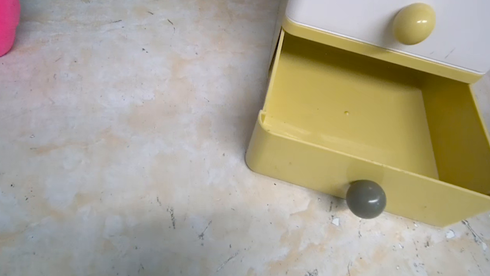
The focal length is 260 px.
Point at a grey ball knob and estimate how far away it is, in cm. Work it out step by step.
Position in the image: (364, 196)
Opposite edges: (365, 180), (365, 218)
Size in pixels = 218 − 180 = 38 px
True size ≈ 2.8 cm
Distance = focal length × true size / size in pixels = 260 × 2.8 / 38 = 19.2 cm
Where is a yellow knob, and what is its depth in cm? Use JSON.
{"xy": [414, 24], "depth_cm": 20.1}
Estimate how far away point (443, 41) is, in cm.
22.2
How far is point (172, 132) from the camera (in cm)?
25.3
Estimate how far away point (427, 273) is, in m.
0.218
